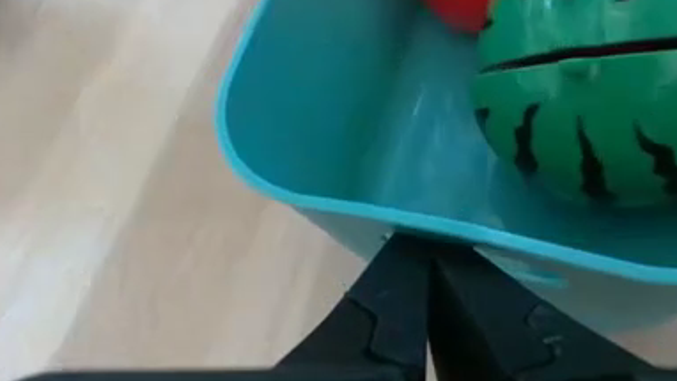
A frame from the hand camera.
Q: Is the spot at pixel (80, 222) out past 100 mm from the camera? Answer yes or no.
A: yes
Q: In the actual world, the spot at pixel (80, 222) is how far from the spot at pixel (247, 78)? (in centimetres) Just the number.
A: 11.6
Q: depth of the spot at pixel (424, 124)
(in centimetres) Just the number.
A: 17.0
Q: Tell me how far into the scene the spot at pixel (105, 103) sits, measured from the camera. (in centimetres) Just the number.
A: 22.8
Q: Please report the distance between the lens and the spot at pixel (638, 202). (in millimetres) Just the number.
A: 117
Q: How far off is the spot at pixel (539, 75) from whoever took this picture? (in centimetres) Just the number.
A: 11.1
